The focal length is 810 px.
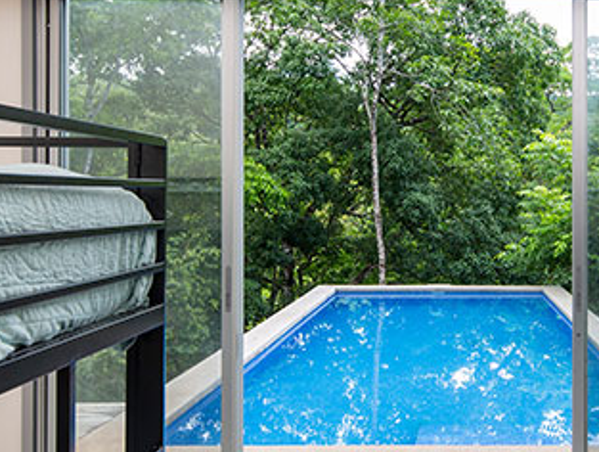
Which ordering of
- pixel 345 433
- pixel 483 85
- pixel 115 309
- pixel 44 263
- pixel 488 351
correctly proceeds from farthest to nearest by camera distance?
pixel 483 85 → pixel 488 351 → pixel 345 433 → pixel 115 309 → pixel 44 263

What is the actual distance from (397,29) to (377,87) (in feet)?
2.02

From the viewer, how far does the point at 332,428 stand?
6.29 meters

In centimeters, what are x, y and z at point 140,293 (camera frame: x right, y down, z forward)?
(-32, 14, 176)

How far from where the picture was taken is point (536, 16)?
8.60 m

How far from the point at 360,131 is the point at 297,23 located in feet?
4.10

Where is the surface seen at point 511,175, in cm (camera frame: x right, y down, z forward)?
(232, -56, 871)

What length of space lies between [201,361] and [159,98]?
966 mm

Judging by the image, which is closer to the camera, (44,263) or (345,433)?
(44,263)

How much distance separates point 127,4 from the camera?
10.3 ft

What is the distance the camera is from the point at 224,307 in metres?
3.07

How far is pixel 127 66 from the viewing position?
3.14 metres

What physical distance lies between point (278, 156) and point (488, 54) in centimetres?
250

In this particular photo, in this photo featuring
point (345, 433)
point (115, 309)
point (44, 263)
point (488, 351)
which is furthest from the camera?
point (488, 351)

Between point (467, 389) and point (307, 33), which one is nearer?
point (467, 389)

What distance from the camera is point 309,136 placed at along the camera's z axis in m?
8.71

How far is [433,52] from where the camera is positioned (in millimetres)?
8624

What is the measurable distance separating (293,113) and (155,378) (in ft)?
23.3

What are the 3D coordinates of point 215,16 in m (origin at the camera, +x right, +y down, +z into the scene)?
(-0.29, -0.76, 3.10)

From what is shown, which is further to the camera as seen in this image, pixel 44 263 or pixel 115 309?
pixel 115 309

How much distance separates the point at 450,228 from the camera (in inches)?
343

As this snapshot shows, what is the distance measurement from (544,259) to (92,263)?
24.4 ft

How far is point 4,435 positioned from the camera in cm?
309
